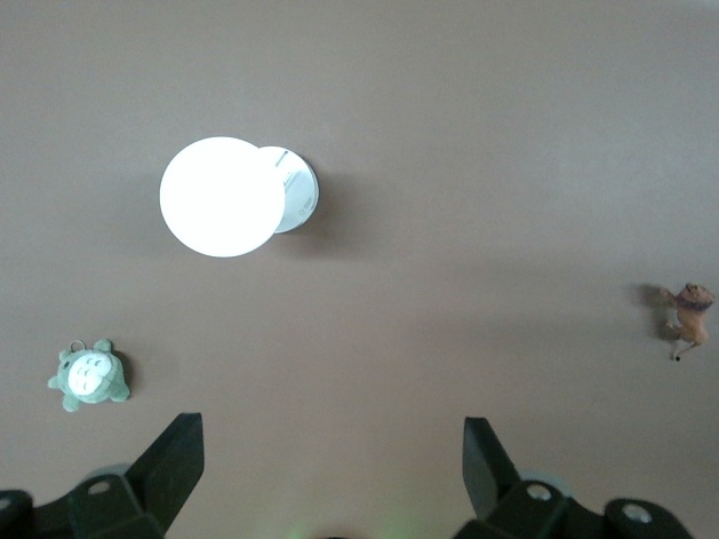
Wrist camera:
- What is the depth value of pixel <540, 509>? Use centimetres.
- Roughly 9.7 cm.
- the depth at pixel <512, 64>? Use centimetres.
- 60.3 cm.
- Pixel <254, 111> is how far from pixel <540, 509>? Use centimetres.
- approx 62.5 cm
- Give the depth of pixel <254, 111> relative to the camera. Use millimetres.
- I'd estimate 625 mm.
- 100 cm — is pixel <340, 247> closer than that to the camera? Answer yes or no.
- Yes.
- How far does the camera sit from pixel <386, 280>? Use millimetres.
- That's 652 mm.
